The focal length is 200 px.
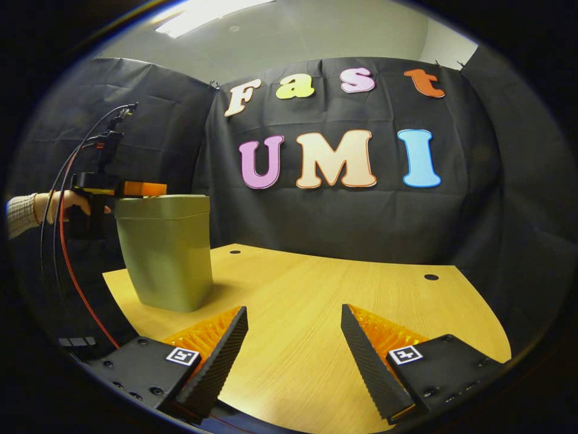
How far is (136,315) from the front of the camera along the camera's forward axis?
29.4 cm

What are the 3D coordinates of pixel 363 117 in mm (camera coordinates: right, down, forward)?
(318, -498, 718)

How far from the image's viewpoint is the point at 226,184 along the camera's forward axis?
3.631 feet

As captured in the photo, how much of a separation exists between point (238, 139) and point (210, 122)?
32.6 centimetres

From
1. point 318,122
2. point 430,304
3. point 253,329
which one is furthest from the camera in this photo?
point 318,122

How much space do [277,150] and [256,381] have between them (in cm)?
97.8

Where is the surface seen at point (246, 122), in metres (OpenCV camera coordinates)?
(-0.238, -0.619, 0.998)

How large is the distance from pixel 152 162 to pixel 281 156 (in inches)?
27.27

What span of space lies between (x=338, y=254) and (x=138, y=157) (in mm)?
1130

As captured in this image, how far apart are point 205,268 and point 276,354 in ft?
0.973

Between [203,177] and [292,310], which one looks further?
[203,177]

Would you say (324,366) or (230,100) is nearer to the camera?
(324,366)

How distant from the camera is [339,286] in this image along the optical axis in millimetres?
548

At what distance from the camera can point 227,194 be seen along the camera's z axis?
110.8 cm

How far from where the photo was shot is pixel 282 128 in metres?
0.902

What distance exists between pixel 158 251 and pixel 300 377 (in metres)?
0.365

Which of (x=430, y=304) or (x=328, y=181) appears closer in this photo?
(x=430, y=304)

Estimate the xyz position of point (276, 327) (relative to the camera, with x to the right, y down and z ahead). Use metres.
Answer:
(-0.025, 0.251, 0.340)

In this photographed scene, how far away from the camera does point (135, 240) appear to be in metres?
0.314

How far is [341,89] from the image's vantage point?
74.2 cm

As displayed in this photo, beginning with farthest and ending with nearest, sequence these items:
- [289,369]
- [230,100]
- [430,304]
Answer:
[230,100], [430,304], [289,369]

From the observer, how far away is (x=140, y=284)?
33.0cm

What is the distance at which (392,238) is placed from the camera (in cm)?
71.8
